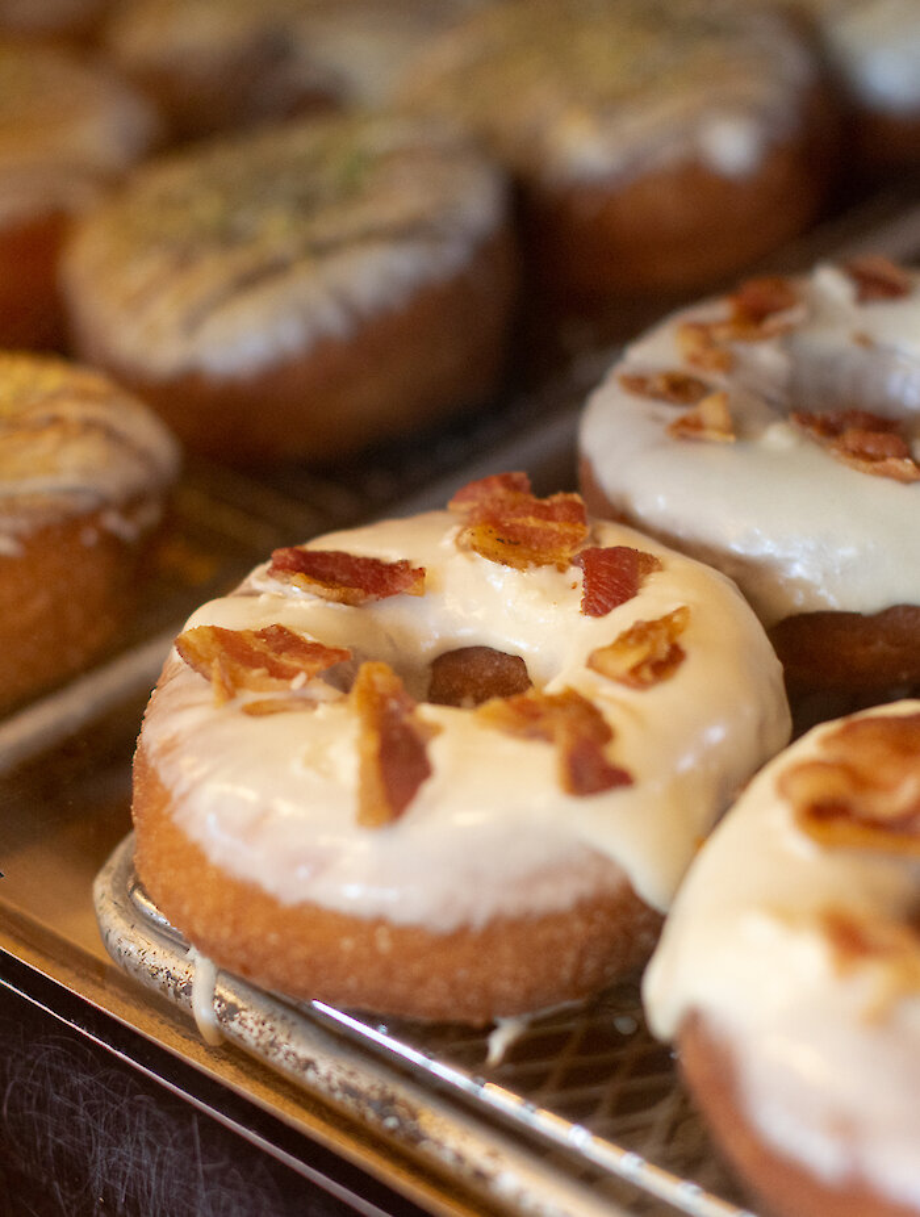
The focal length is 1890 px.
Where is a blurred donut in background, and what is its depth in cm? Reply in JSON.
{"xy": [300, 284], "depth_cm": 40.1}
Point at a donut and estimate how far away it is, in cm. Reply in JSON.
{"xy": [448, 757], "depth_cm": 23.6}
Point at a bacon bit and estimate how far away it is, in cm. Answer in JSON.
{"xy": [254, 657], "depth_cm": 25.8}
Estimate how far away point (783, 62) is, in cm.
44.5
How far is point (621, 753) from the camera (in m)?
0.235
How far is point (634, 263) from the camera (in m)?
0.456
